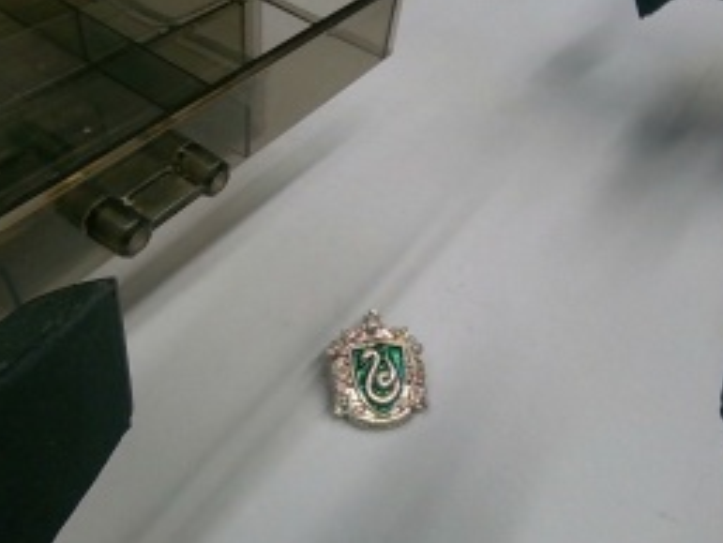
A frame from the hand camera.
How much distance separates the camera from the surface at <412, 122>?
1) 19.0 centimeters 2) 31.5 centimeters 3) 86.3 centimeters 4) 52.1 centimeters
2
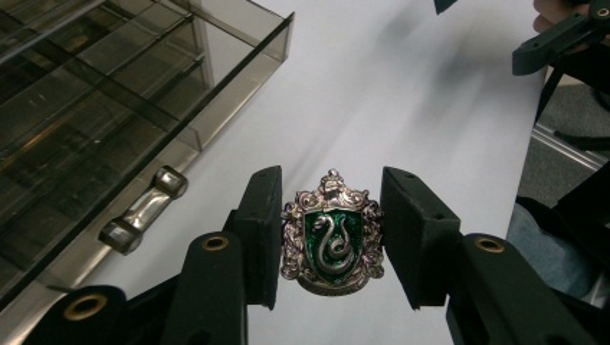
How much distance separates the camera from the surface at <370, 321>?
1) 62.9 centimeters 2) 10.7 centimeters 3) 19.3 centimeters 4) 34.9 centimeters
3
